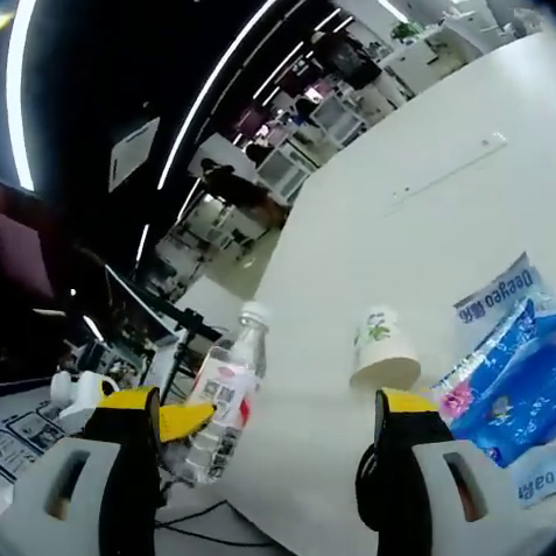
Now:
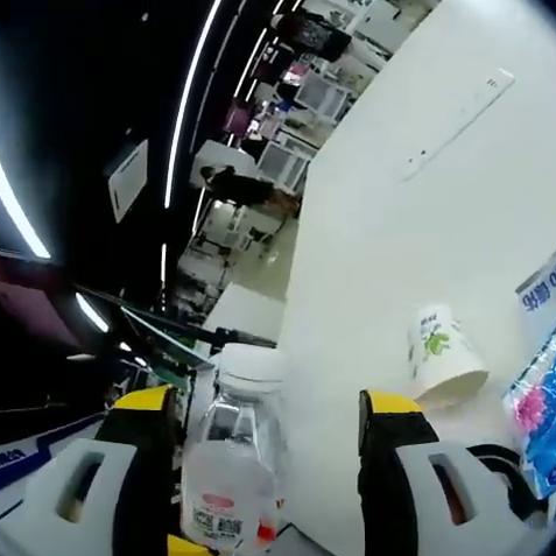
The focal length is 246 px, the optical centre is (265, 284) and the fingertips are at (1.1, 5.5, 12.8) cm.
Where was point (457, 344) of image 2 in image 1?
[396, 336]
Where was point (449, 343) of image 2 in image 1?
[390, 334]
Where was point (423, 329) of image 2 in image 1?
[370, 322]
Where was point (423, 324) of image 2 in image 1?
[370, 318]
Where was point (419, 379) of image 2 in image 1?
[361, 358]
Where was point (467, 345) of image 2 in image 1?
[405, 338]
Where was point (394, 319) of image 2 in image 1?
[348, 319]
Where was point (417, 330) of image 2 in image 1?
[365, 322]
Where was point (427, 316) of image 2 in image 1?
[375, 313]
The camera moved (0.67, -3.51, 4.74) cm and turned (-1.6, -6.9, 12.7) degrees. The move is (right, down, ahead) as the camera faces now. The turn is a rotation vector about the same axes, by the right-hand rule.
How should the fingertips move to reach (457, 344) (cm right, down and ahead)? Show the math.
Match in image 1: (396, 336)
Lens distortion: too large to triangulate
Depth by eye ~ 14.8 cm
Right of the camera ~ 15.4 cm
Down from the camera ~ 4.8 cm
From the fingertips = (right, down, depth) - fingertips = (15.4, 4.8, 14.8) - (1.1, 5.5, 12.8) = (14.3, -0.7, 2.0) cm
Would the fingertips close on that exact spot? no
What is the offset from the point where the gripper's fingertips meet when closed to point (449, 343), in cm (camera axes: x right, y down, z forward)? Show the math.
Match in image 1: (390, 334)
Lens distortion: too large to triangulate
Depth by eye ~ 15.3 cm
Right of the camera ~ 14.8 cm
Down from the camera ~ 4.7 cm
From the fingertips = (right, down, depth) - fingertips = (14.8, 4.7, 15.3) - (1.1, 5.5, 12.8) = (13.7, -0.8, 2.5) cm
Would the fingertips close on that exact spot? no
